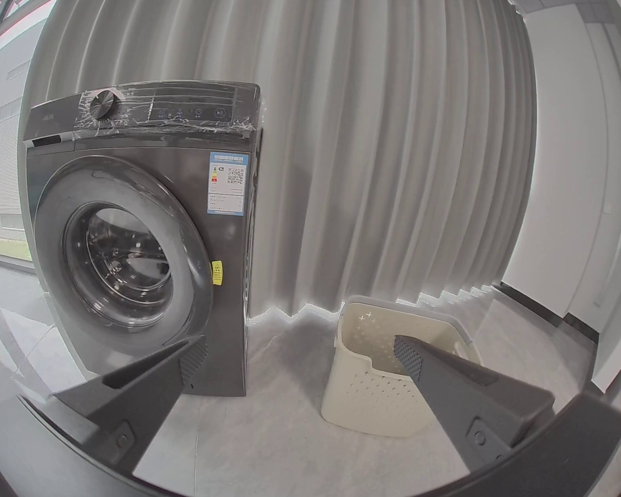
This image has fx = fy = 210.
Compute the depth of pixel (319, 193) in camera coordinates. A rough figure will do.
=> ~84 cm
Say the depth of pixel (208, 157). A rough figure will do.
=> ~30 cm
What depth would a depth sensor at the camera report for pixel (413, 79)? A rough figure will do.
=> ~69 cm
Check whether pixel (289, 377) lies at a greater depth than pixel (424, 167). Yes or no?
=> no
